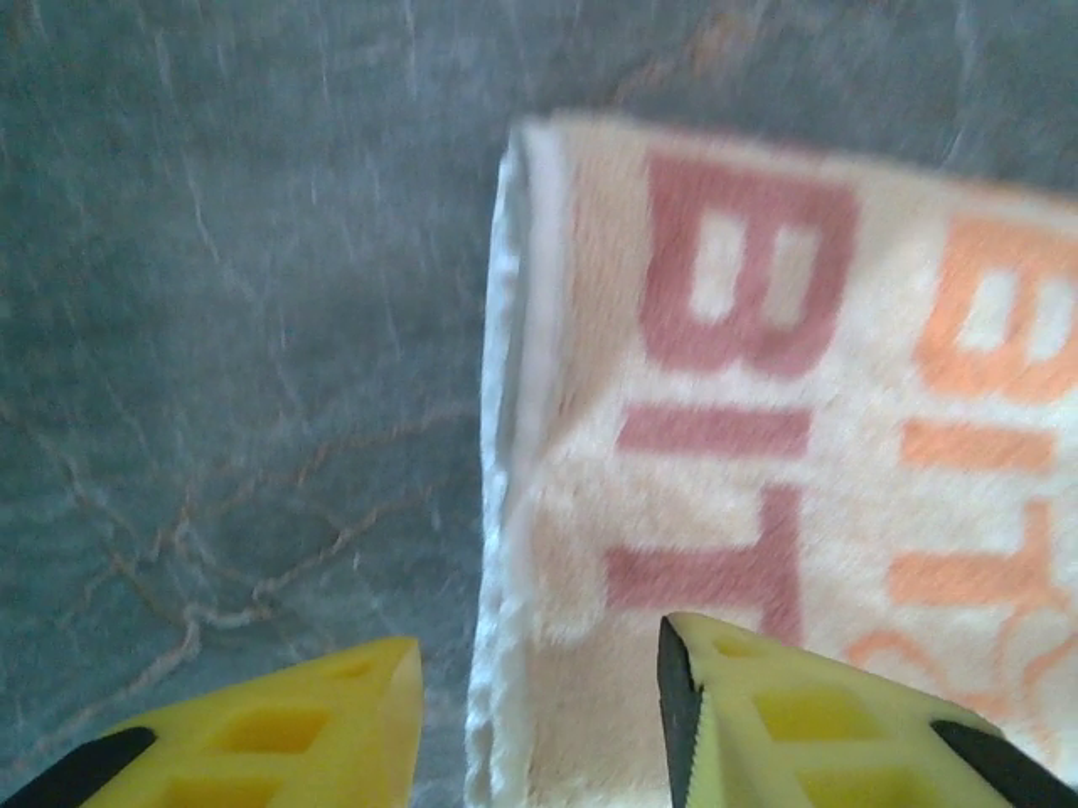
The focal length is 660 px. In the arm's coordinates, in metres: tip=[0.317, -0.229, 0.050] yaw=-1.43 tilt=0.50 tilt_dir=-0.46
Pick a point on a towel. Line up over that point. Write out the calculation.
Towel: at (780, 369)
Where the gripper would land: (488, 580)
Error right in the image ≈ 0.054 m
Error up in the image ≈ 0.040 m
Image right, in the arm's axes = (cos(yaw), sin(yaw)) = (cos(-1.43), sin(-1.43)) = (0.140, -0.990)
Image up, in the arm's axes = (-sin(yaw), cos(yaw)) = (0.990, 0.140)
Move = error right × image right + error up × image up = 0.054 × (0.140, -0.990) + 0.040 × (0.990, 0.140) = (0.047, -0.048) m
Target = tip + move = (0.317, -0.229) + (0.047, -0.048) = (0.364, -0.277) m
Length of the move = √(0.047² + (-0.048)²) = 0.067 m
Already lined up (within 0.02 m)? 0.067 ≥ 0.02, so no
